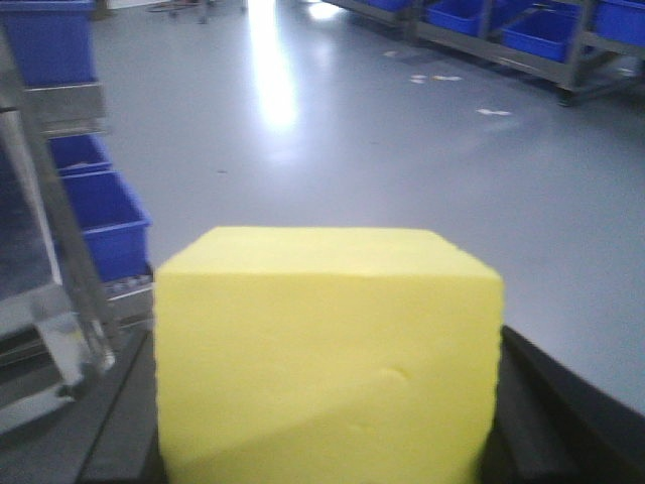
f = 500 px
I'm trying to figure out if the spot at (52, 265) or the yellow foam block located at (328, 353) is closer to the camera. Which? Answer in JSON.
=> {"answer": "yellow foam block located at (328, 353)"}
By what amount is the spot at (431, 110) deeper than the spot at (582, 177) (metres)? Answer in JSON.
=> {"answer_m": 0.71}
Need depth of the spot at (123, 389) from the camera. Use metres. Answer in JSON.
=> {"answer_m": 0.09}
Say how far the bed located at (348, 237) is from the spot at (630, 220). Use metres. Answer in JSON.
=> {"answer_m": null}
